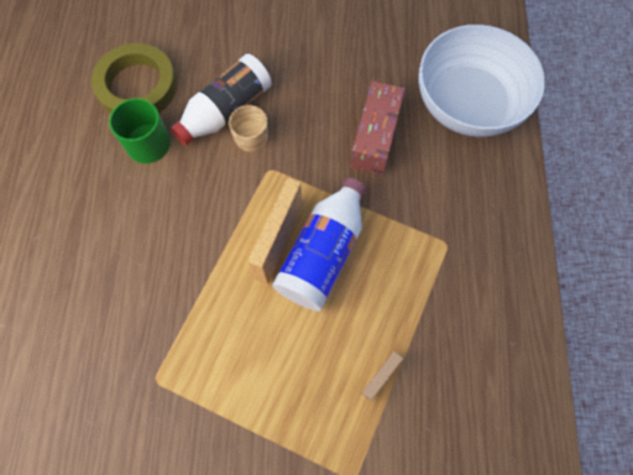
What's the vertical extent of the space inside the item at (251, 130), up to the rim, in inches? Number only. 1.3
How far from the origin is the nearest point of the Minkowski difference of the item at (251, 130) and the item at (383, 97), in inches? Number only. 4.6
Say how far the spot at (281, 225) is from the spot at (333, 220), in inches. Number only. 2.4
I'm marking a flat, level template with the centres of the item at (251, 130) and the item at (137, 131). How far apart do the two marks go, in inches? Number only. 5.5
